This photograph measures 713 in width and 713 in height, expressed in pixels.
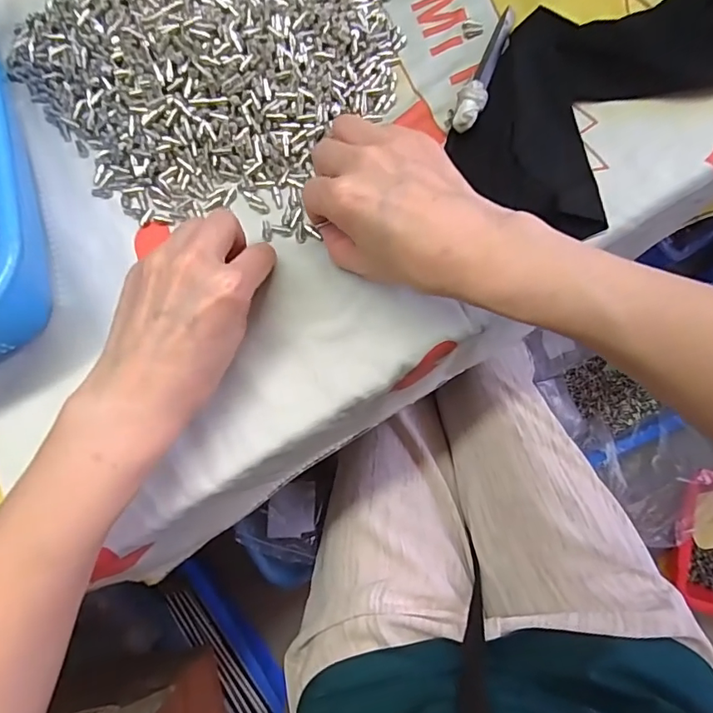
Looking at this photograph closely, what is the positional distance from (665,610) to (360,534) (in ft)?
0.80

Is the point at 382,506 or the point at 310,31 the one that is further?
the point at 382,506

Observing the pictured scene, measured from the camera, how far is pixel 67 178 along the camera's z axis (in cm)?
33.1

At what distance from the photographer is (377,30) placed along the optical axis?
0.34 meters

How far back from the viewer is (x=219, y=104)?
31.9 centimetres

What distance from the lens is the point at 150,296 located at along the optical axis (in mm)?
237

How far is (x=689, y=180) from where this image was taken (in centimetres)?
30.4

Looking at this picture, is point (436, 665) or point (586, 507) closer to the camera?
point (436, 665)

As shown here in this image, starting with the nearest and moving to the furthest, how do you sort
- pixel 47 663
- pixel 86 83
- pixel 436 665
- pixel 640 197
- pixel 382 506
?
pixel 47 663
pixel 640 197
pixel 86 83
pixel 436 665
pixel 382 506

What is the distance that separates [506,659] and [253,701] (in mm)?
641

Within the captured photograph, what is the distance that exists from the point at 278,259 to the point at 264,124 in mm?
89

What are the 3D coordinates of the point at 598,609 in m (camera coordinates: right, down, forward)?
(0.187, 0.195, 0.391)

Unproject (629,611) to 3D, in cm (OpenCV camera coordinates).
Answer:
(20.8, 19.4, 38.6)

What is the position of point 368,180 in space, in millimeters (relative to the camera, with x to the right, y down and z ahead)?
(6, -82, 236)

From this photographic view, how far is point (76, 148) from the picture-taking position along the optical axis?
337mm

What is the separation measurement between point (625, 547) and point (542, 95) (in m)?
0.35

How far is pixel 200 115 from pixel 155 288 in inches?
5.77

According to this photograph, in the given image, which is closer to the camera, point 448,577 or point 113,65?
point 113,65

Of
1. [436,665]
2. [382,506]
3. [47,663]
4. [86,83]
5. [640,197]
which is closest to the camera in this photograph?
[47,663]

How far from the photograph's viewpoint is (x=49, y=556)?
212mm

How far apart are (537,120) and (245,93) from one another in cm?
18.3

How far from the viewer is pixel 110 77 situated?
331 mm

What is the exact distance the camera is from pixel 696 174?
0.30m
